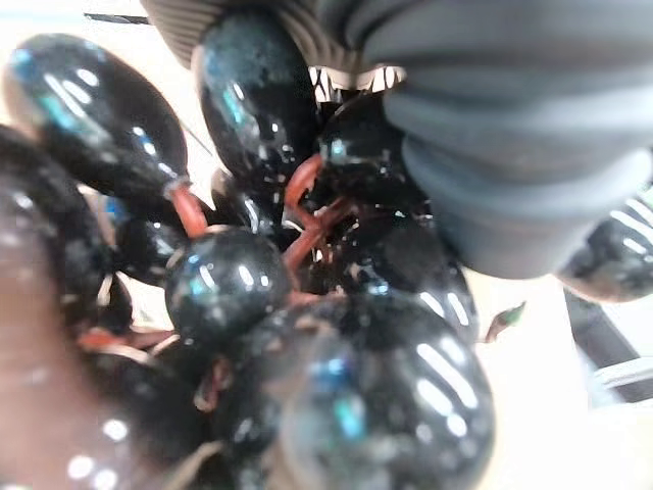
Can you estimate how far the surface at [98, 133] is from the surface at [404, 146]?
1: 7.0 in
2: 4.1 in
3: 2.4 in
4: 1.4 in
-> 3
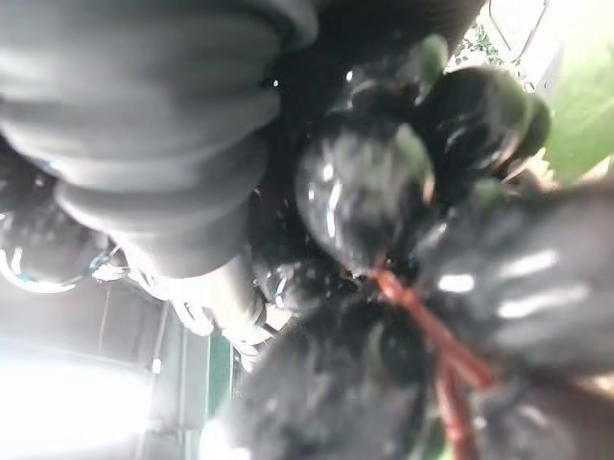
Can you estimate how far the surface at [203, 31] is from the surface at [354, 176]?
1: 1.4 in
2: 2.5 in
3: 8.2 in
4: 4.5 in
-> 1
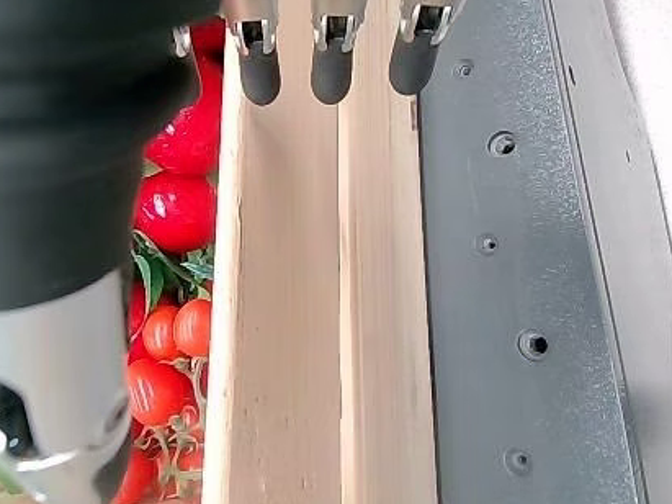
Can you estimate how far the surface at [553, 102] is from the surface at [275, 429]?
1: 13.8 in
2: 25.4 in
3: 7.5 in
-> 3
